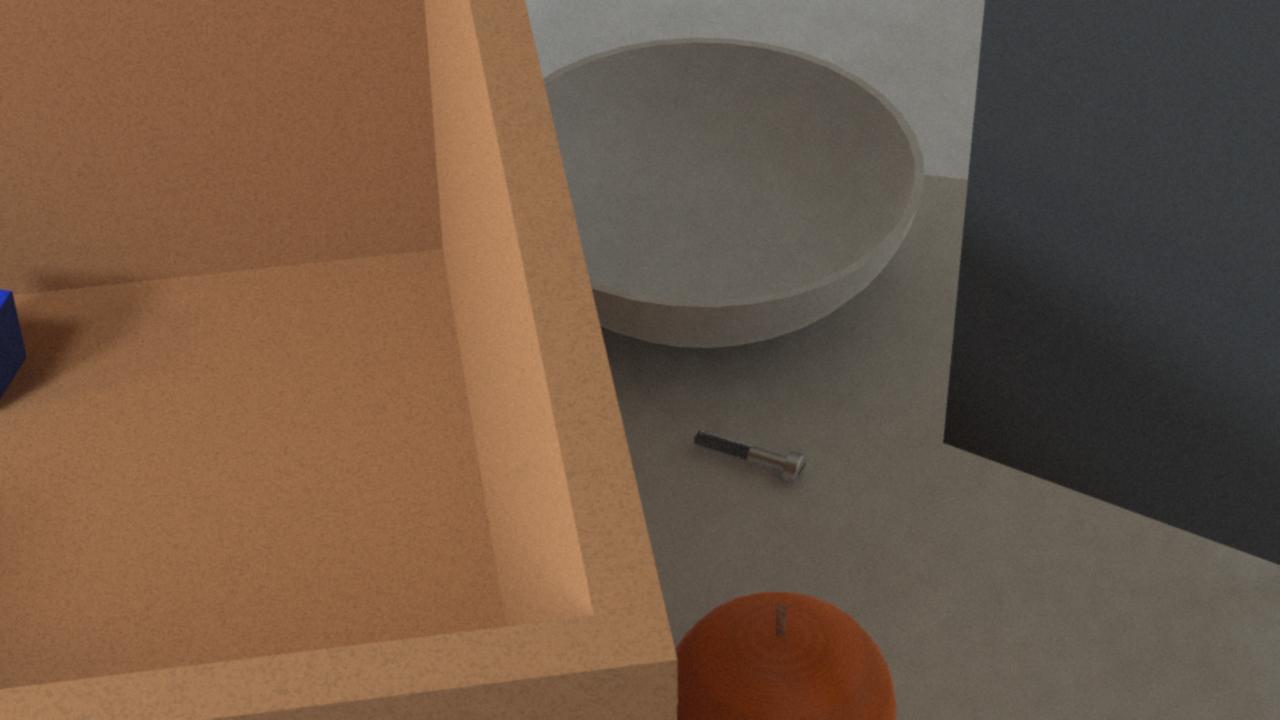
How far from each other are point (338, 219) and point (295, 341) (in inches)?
1.83

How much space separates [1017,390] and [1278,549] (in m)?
0.072

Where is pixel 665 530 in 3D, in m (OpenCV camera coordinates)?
(0.008, 0.051, 0.787)

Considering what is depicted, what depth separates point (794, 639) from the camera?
676mm

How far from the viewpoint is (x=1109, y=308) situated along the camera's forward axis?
0.607 metres

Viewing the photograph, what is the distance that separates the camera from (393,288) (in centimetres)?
86.8

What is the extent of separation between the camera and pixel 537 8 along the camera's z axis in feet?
7.491

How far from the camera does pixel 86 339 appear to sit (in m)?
0.850

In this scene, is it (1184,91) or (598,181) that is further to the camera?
(598,181)

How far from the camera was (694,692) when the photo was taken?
0.676 meters

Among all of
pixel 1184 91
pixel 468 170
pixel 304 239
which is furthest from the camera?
pixel 304 239

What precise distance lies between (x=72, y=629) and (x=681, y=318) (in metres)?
0.203

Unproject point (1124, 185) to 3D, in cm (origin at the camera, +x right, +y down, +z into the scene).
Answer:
(10.8, -3.9, 58.3)

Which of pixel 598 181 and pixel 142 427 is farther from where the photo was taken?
pixel 598 181

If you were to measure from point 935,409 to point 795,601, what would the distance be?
154mm

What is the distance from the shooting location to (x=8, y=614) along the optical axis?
759 millimetres

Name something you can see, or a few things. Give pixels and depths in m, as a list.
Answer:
- bolt [756,455]: 0.801 m

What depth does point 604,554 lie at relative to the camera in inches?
18.62
